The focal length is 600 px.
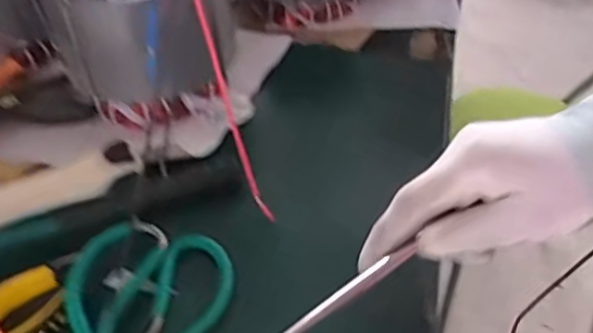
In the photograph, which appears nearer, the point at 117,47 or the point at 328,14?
the point at 117,47

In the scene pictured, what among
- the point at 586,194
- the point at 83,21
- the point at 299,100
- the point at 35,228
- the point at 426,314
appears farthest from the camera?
the point at 299,100

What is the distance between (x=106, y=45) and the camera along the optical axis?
1.783 feet

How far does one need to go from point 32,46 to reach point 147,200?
27.7 centimetres

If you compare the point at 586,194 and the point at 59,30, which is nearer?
the point at 586,194

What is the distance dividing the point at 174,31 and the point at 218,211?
17.7 centimetres

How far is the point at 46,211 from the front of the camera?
0.480 m

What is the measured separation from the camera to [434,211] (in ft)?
1.006

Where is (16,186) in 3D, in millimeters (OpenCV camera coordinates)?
(-199, 13, 471)

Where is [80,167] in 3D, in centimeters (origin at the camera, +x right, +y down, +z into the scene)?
(-15.9, 0.0, 48.2)

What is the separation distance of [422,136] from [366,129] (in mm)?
73

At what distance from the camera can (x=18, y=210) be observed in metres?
0.473

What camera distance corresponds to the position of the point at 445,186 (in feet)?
0.992

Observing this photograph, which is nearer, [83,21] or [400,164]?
[83,21]

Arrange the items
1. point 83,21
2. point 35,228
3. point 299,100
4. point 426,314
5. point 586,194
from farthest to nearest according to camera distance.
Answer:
1. point 299,100
2. point 83,21
3. point 35,228
4. point 426,314
5. point 586,194

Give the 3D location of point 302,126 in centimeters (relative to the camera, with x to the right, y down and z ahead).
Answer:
(1.0, -5.1, 75.9)

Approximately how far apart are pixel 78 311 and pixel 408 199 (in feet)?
0.848

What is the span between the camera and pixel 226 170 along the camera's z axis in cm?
52.9

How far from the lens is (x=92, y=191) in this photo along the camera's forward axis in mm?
485

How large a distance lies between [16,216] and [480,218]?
0.341m

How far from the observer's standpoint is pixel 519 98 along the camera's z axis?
110.3cm

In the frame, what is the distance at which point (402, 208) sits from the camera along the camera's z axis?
1.011 feet

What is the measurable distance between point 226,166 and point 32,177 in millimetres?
143
